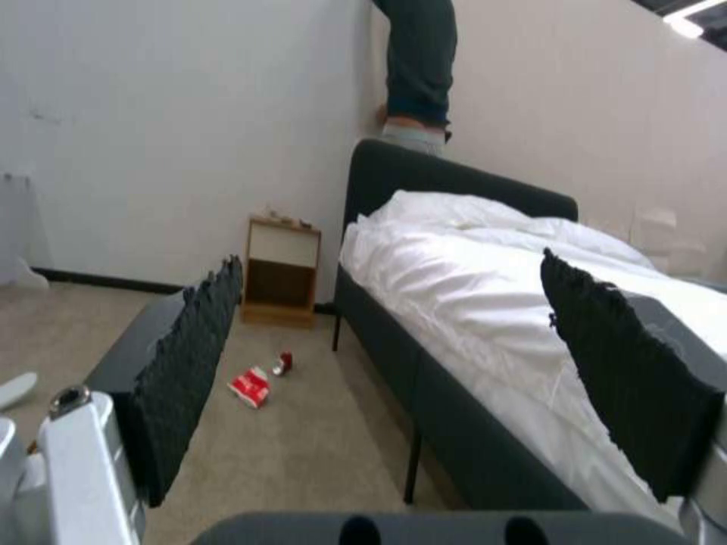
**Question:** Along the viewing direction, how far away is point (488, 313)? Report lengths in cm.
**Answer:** It's about 71.9 cm away.

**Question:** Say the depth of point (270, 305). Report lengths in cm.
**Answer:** That's 206.1 cm.

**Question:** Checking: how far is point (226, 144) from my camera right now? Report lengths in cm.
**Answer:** The depth is 210.8 cm.

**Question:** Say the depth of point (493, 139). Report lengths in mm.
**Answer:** About 2593 mm.

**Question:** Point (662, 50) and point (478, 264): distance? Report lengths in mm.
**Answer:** Looks like 3322 mm.

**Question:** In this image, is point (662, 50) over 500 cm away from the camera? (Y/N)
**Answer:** N

